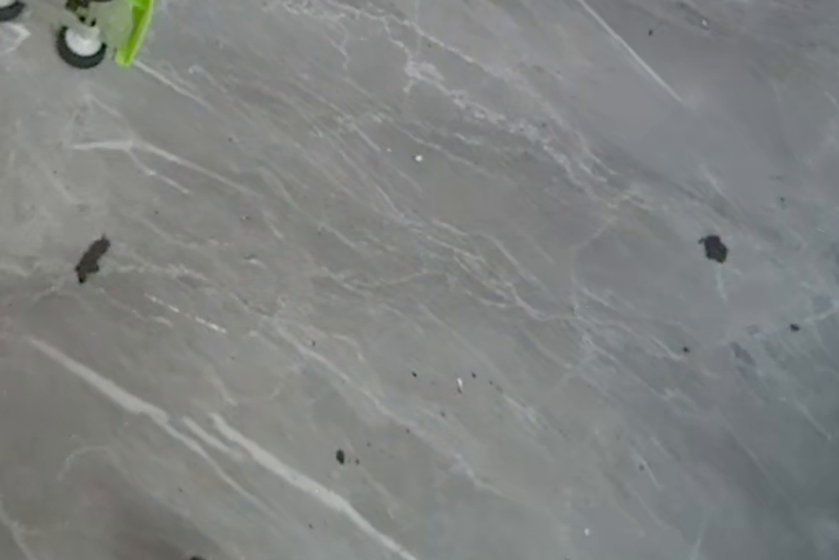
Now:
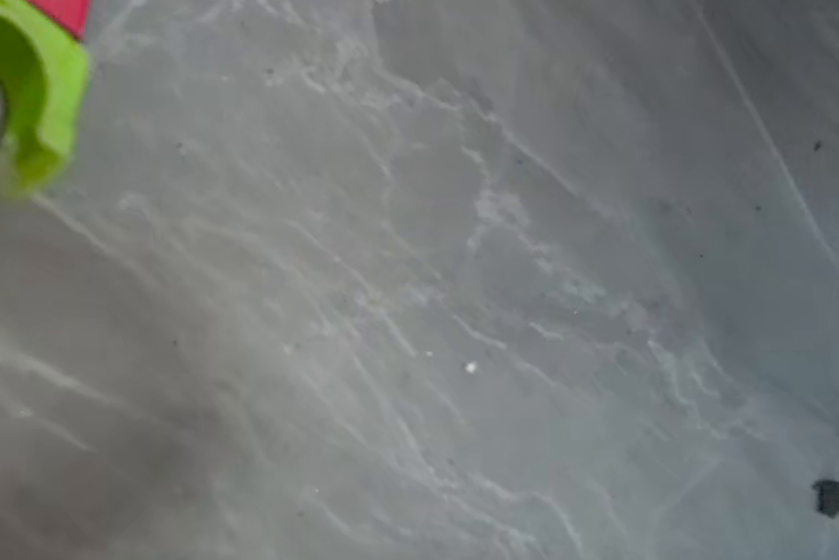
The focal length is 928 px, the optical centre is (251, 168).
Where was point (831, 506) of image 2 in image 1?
[717, 254]
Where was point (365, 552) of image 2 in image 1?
[366, 258]
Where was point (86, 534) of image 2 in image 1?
[193, 236]
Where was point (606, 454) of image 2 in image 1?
[527, 212]
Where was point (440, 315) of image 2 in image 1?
[392, 128]
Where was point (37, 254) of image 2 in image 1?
[148, 95]
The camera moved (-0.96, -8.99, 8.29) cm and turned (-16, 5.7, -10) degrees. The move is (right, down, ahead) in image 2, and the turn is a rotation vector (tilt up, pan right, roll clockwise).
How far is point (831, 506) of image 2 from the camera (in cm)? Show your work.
Match in image 1: (717, 254)
Lens distortion: small, but non-square pixels can throw off triangulation
Estimated depth ≈ 17.5 cm
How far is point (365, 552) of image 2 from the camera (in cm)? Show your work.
Match in image 1: (366, 258)
Lens distortion: small, but non-square pixels can throw off triangulation
Estimated depth ≈ 13.3 cm
